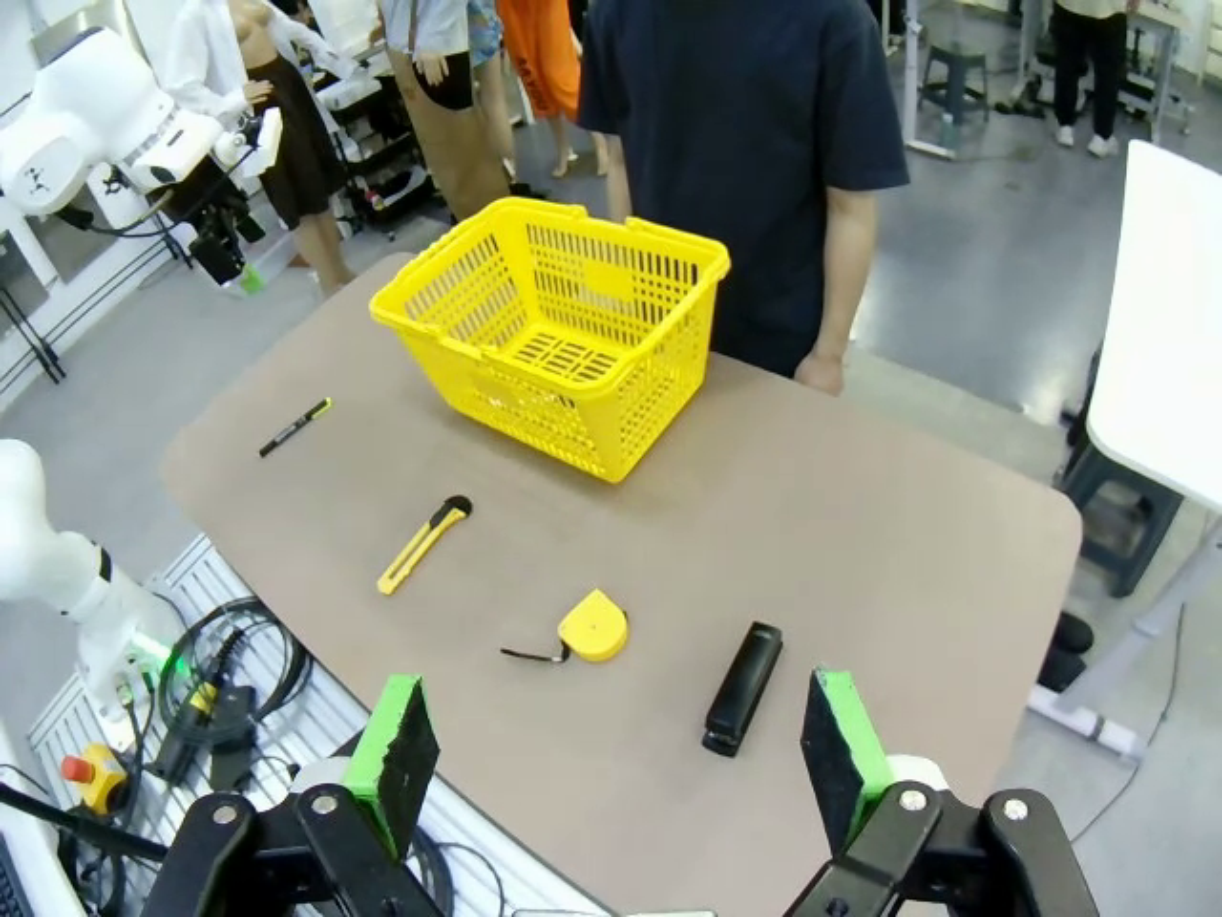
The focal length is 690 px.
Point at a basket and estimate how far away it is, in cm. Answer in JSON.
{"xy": [558, 323], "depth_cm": 94.5}
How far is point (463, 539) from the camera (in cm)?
75.8
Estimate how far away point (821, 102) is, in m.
0.736
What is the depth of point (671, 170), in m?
0.879
